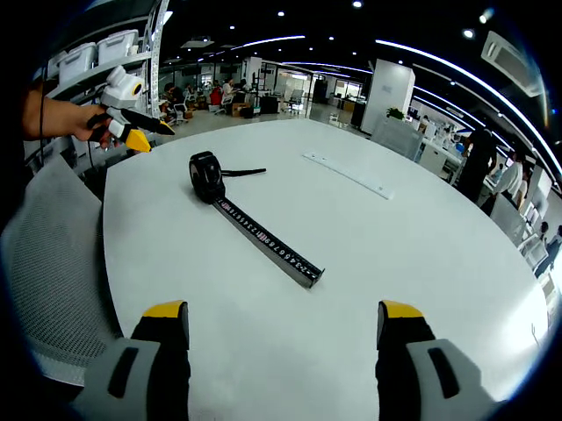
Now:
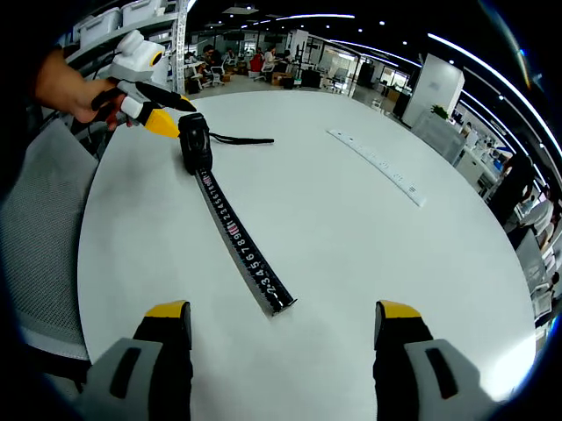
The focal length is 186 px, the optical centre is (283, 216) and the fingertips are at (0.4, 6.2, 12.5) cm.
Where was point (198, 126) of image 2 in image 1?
[211, 162]
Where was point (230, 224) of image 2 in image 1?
[259, 233]
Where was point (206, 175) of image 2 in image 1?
[224, 202]
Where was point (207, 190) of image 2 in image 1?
[229, 213]
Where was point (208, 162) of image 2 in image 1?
[222, 192]
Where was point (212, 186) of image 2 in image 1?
[233, 209]
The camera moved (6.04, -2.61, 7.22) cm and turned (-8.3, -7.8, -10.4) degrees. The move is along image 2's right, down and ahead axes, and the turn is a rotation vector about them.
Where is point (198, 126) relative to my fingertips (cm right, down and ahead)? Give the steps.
Match in image 1: (211, 162)
Lens distortion: too large to triangulate
Estimated depth: about 22.9 cm
Right of the camera: about -12.6 cm
Down from the camera: about -13.3 cm
Offset = (right, down, depth) - fingertips = (-12.6, -13.3, 22.9) - (0.4, 6.2, 12.5) = (-13.0, -19.5, 10.4) cm
If I closed now, would that point be between the fingertips? no
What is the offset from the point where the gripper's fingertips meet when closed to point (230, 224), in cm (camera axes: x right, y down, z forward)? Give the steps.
Match in image 1: (259, 233)
Lens distortion: small
Without the rotation = (259, 233) rotated by (8.3, 7.8, 10.4) degrees = (284, 204)
Parallax in x = 284 - 230 = 54 px
Pixels from centre = 284 - 283 = 1 px
Depth = (focal length * move right - pixels from centre * move ahead) / parallax = (186 * 6.04 - 1 * 7.22) / 54 = (1123.44 - 7.22) / 54 = 1116.22 / 54 = 20.7 cm
Right of the camera: about -6.1 cm
Down from the camera: about 0.8 cm
Offset = (right, down, depth) - fingertips = (-6.1, 0.8, 20.7) - (0.4, 6.2, 12.5) = (-6.5, -5.4, 8.2) cm
If I closed now, would that point be between the fingertips? no
